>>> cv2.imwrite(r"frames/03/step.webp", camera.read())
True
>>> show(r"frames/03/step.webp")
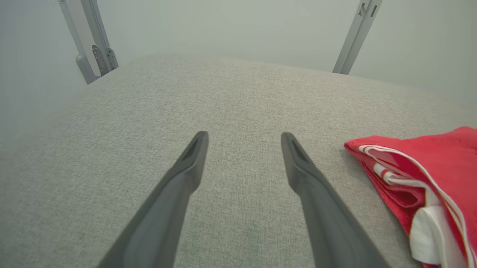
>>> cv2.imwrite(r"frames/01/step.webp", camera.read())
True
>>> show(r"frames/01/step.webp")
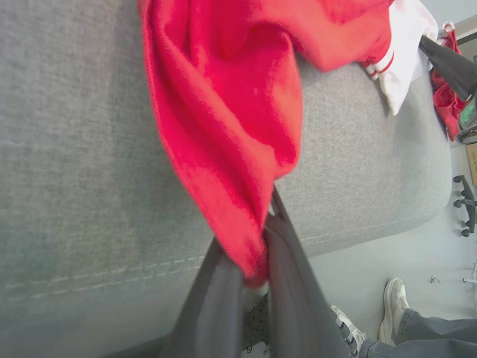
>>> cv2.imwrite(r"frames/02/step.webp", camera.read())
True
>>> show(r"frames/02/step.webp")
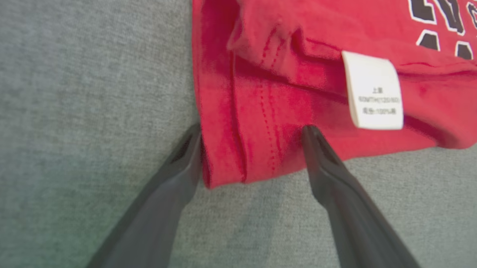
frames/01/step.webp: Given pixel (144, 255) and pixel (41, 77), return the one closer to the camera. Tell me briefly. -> Depth-wise, of pixel (144, 255) and pixel (41, 77), the nearer is pixel (41, 77).
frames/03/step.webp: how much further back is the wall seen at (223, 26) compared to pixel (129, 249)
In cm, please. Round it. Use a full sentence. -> The additional distance from the camera to the wall seen at (223, 26), beyond pixel (129, 249), is 63 cm.
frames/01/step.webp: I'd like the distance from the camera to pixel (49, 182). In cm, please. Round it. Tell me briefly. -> The camera sees pixel (49, 182) at a depth of 8 cm.
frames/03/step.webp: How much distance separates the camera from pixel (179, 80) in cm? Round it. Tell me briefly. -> The range from the camera to pixel (179, 80) is 33 cm.
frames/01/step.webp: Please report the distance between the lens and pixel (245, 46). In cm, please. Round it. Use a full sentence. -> By my estimate, pixel (245, 46) is 10 cm from the camera.
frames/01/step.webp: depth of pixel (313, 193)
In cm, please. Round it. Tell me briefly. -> From the lens, pixel (313, 193) is about 17 cm away.
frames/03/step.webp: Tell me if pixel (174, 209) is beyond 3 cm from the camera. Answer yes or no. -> yes
